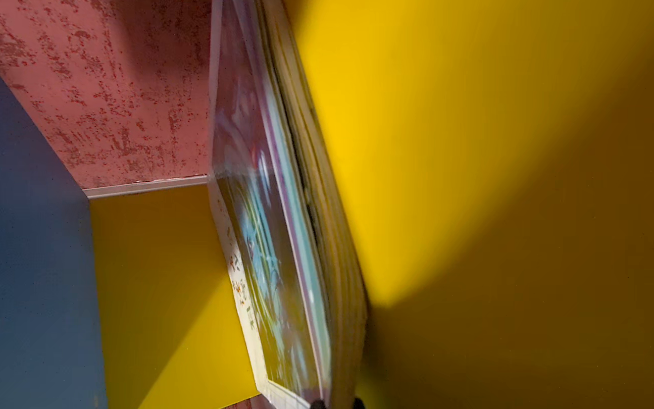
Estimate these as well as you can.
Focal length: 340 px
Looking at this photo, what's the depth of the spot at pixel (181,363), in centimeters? ~29.0 centimeters.
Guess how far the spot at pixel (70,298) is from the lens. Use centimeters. ~23.2 centimeters.
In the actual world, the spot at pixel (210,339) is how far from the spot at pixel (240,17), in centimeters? ~26.3 centimeters.
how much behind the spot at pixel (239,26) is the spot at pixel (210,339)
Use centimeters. ~17.5 centimeters.
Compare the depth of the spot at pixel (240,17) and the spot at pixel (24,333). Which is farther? The spot at pixel (24,333).
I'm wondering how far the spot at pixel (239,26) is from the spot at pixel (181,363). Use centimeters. ~26.7 centimeters.
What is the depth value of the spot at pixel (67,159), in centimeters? ~48.3 centimeters.
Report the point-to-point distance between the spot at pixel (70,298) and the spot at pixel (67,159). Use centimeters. ~33.5 centimeters.
